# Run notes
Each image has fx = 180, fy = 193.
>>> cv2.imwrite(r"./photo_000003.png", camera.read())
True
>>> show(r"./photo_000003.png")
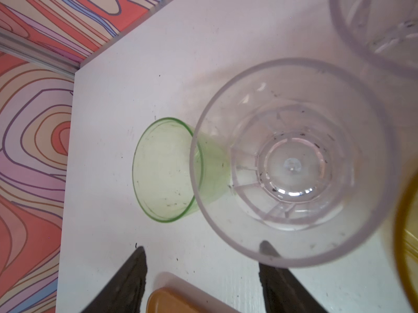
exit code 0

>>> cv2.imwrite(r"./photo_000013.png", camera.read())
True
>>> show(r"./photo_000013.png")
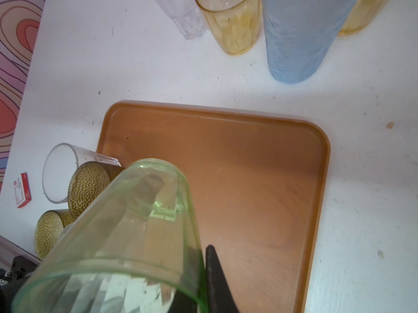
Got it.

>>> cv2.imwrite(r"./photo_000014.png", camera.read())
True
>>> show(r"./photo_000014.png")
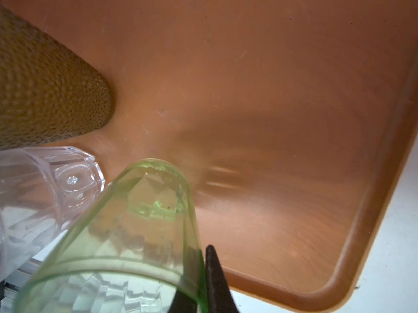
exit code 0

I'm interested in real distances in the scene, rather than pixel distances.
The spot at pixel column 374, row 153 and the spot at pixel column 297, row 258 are four inches apart.
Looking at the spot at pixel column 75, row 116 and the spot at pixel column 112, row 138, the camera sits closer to the spot at pixel column 75, row 116.
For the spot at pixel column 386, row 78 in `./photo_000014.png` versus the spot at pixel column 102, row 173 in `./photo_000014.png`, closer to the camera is the spot at pixel column 386, row 78 in `./photo_000014.png`.
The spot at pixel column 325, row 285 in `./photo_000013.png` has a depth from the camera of eight inches.
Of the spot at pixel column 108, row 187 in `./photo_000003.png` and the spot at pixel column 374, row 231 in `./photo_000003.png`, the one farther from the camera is the spot at pixel column 108, row 187 in `./photo_000003.png`.
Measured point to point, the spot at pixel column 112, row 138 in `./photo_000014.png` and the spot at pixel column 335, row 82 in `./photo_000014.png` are eight inches apart.
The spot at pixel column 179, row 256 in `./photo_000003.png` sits eight inches from the camera.
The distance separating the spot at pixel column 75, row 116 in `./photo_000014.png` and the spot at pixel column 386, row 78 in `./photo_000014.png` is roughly nine inches.
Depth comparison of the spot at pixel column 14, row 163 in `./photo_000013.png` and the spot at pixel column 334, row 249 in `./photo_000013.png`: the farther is the spot at pixel column 14, row 163 in `./photo_000013.png`.
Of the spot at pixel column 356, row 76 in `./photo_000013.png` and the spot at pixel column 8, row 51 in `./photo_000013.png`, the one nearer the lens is the spot at pixel column 356, row 76 in `./photo_000013.png`.
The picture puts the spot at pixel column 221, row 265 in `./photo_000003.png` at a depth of seven inches.
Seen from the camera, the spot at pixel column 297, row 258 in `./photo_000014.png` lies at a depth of six inches.
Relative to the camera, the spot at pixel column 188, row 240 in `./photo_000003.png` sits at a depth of eight inches.
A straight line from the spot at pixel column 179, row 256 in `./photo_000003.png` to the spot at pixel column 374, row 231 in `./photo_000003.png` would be seven inches long.
